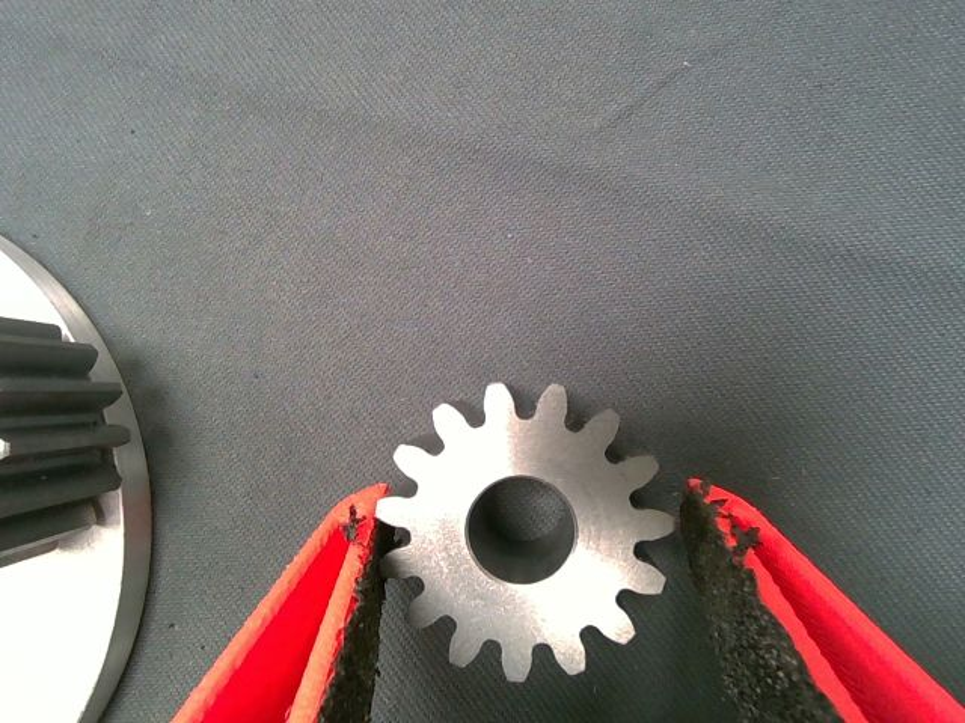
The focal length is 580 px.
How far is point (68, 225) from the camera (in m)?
0.118
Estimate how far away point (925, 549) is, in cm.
10.4
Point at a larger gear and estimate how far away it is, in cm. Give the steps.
Location: (528, 594)
Edge pixels: (409, 543), (667, 514)
Span in pixels = sqrt((667 - 409)^2 + (543 - 514)^2) = 260 px
Actual span: about 3.7 cm
Distance from the camera = focal length * actual span / span in pixels = 580 * 3.7 / 260 = 8.3 cm
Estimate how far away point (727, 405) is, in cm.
10.7
